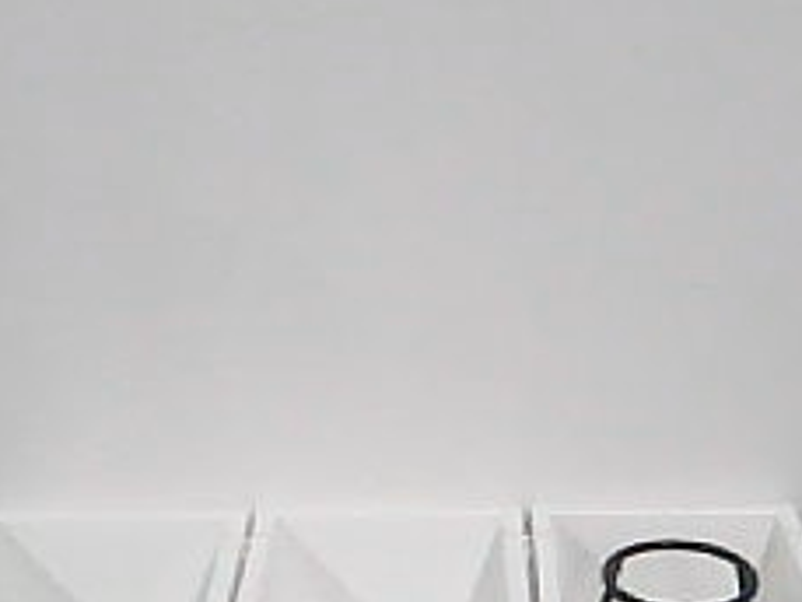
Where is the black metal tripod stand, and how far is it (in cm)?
(740, 600), 99.6 cm
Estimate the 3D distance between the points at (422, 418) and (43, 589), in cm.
24.2
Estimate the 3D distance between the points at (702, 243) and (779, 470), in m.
0.14
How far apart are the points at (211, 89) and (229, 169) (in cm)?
4.3
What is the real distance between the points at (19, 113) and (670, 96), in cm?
34.2
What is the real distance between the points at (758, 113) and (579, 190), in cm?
10.2
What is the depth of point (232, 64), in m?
0.90
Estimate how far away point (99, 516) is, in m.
0.98
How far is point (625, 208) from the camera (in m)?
0.93
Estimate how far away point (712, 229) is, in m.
0.94
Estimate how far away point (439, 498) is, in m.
1.00
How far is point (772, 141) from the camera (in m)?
0.92
